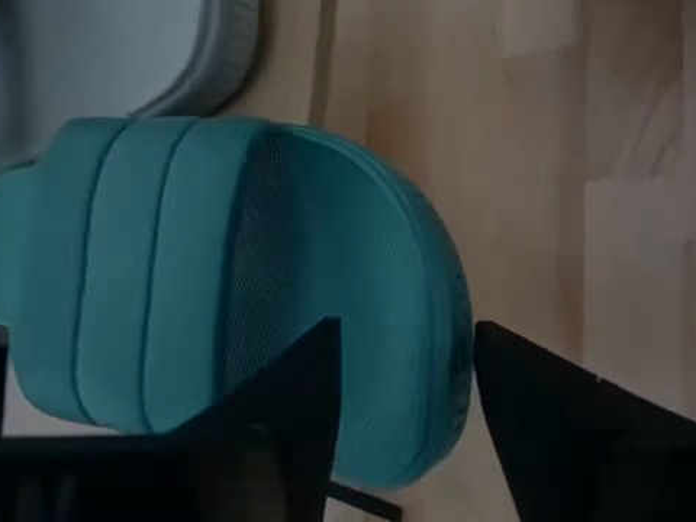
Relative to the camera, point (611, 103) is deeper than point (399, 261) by 138 mm.
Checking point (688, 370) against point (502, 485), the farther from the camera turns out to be point (502, 485).
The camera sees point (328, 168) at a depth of 127 mm.
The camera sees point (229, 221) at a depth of 124 mm.
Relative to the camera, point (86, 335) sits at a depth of 137 mm.
